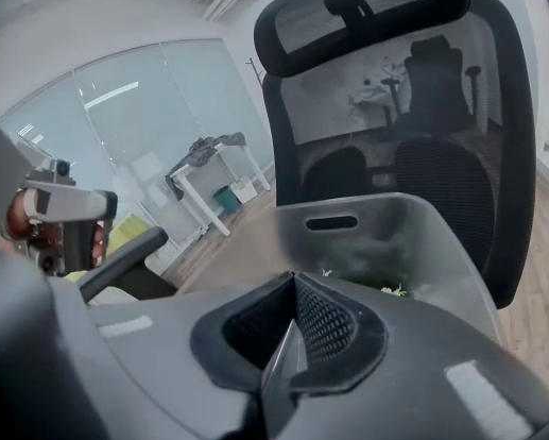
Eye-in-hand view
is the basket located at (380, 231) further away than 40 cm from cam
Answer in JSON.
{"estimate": false}
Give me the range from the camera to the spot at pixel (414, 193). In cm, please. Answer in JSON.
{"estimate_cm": 17.0}
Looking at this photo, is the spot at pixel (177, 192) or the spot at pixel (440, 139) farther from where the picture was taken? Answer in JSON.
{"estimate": "spot at pixel (177, 192)"}
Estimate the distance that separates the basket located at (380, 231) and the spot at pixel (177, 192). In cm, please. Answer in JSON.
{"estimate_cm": 167.2}
